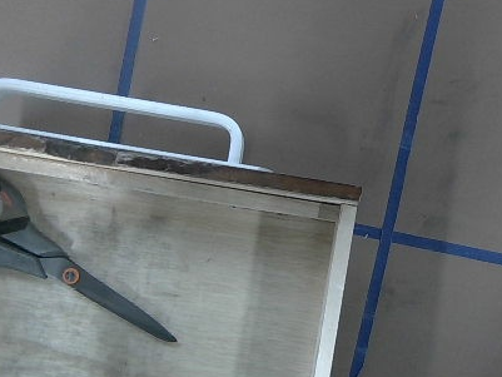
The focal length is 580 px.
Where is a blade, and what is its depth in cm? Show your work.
Position in the image: (61, 269)
Opposite edges: (44, 258), (172, 334)
Apparent size = √((172 - 44)² + (334 - 258)²) = 149 px
Real size ≈ 9.6 cm
Depth = focal length · real size / apparent size = 580 · 9.6 / 149 = 37.4 cm
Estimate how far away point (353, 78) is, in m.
0.486
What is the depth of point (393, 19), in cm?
48.3
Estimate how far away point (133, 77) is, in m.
0.486
